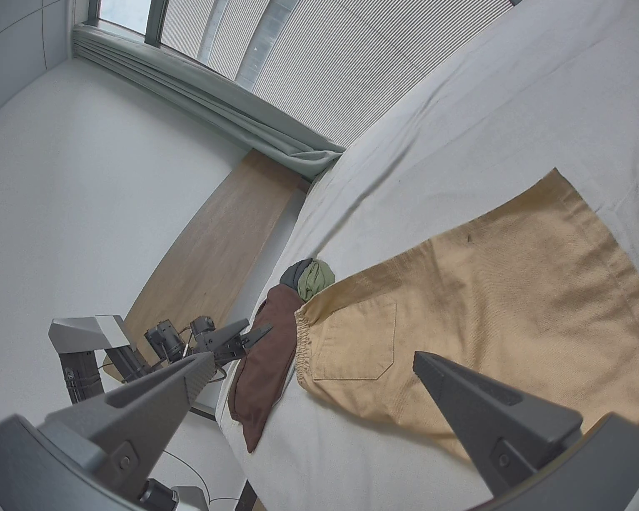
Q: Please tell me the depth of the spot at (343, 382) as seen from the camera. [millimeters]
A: 270 millimeters
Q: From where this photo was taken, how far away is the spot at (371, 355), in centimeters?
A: 26.6 centimeters
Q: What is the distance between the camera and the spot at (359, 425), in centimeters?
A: 24.5 centimeters
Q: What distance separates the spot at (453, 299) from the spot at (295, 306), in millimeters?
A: 406 millimeters
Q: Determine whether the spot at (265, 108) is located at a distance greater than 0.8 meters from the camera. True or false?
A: true
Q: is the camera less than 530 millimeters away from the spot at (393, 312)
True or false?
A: true
